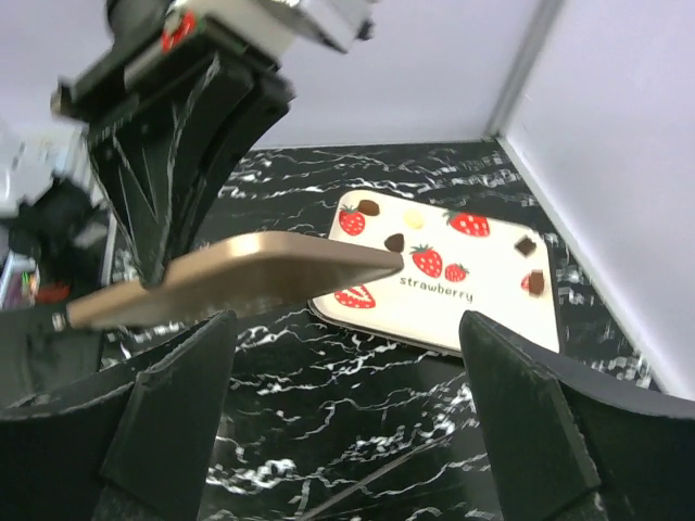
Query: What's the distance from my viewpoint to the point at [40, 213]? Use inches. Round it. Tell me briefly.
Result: Looking through the camera, the point at [40, 213] is about 17 in away.
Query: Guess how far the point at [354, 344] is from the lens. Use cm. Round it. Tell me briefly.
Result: In this image, the depth of the point at [354, 344] is roughly 55 cm.
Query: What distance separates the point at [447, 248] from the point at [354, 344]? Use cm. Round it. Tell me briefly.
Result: The estimated distance from the point at [354, 344] to the point at [447, 248] is 23 cm.
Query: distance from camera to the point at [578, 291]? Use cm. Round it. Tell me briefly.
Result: The range from the camera to the point at [578, 291] is 65 cm.
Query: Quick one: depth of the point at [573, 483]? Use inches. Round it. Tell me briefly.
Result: The camera is separated from the point at [573, 483] by 3 in.
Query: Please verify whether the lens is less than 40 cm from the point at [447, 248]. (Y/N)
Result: N
